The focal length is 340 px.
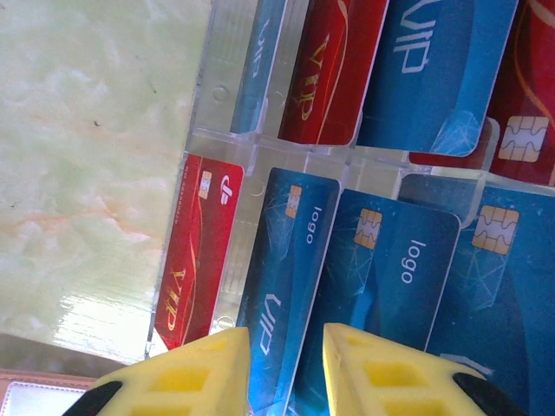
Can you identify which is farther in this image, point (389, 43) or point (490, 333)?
point (389, 43)

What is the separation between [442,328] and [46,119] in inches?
6.87

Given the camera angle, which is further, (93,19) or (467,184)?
(93,19)

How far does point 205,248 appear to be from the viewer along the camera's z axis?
0.429ft

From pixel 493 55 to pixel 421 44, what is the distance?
20mm

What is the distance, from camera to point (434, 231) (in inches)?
3.28

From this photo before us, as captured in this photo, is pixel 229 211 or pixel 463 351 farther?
pixel 229 211

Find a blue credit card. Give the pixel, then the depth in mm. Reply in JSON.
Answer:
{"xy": [284, 251], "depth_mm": 118}

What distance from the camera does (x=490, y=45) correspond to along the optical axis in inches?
3.05

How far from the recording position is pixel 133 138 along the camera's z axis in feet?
0.511

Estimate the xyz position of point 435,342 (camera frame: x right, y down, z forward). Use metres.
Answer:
(0.039, 0.034, 0.084)

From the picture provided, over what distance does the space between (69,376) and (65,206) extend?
0.081m

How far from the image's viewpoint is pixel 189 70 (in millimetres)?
155

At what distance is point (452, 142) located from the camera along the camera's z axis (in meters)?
0.082

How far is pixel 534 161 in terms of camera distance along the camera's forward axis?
0.253 ft

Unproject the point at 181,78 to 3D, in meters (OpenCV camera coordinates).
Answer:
(-0.045, -0.060, 0.155)

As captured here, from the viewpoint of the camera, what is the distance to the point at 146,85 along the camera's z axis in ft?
0.504

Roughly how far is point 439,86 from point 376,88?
2.0 cm
